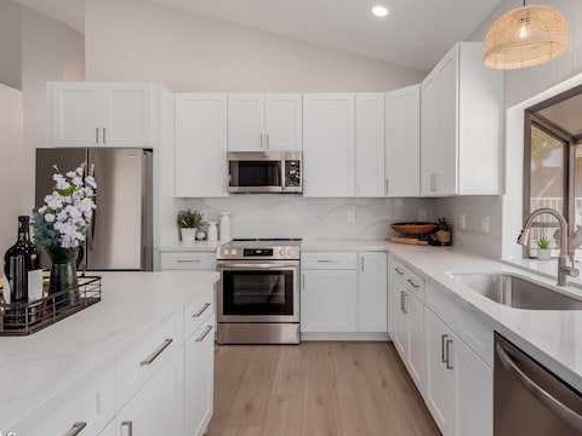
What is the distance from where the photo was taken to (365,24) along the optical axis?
3.09m

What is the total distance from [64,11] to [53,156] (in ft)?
7.72

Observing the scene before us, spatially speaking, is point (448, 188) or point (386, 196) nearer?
point (448, 188)

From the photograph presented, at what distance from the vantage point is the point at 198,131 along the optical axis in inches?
142

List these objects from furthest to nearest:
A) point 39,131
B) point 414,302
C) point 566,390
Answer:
point 39,131, point 414,302, point 566,390

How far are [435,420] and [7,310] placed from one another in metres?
1.96

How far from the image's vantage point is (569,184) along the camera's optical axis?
6.94 feet

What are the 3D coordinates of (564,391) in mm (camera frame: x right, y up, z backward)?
(688, -436, -880)

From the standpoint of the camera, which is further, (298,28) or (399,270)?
(298,28)

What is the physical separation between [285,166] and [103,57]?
2233 millimetres

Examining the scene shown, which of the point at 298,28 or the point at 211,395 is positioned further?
the point at 298,28

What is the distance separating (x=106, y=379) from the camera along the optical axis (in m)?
1.04

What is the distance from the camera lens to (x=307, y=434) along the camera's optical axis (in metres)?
2.09

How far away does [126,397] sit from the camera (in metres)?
1.15

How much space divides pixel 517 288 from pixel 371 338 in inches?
65.4

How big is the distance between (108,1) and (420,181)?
364cm

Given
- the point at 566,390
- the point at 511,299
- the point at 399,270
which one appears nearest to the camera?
the point at 566,390

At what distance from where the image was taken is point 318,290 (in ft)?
10.9

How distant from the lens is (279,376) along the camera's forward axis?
2756 millimetres

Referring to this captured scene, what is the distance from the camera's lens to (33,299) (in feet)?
4.01

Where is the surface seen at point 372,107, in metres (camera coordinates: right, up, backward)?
(0.81, 1.09, -3.46)

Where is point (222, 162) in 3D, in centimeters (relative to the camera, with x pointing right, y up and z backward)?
(-66, 55, -361)

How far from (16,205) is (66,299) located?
3.81 m
